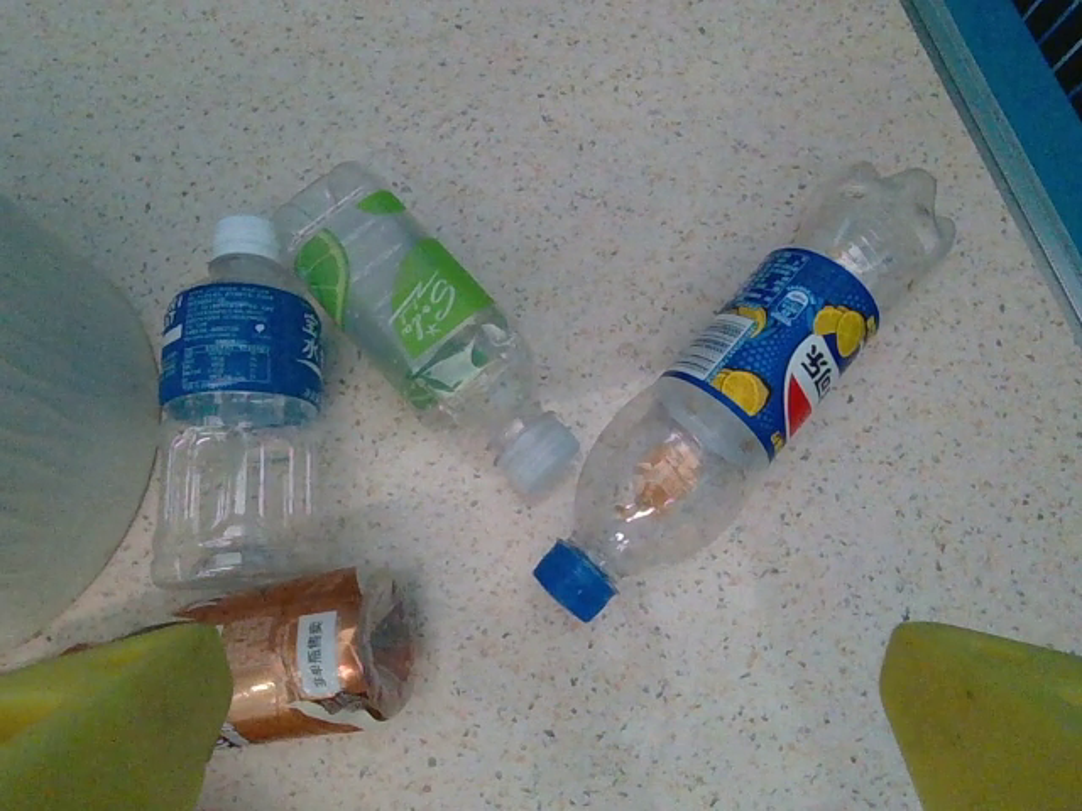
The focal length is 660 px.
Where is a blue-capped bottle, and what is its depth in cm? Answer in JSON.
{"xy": [744, 423], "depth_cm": 24.8}
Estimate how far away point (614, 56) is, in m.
0.36
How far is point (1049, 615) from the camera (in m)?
0.28
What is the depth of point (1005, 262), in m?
0.32
